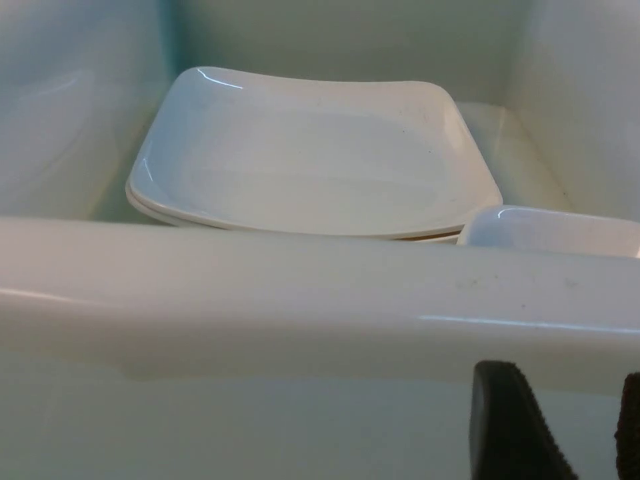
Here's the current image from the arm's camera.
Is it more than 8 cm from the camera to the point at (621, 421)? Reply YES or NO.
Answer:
YES
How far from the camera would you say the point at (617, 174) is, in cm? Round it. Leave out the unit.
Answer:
38
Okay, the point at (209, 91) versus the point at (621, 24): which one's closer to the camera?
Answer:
point at (621, 24)
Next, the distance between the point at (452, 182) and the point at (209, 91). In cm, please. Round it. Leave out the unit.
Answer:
20
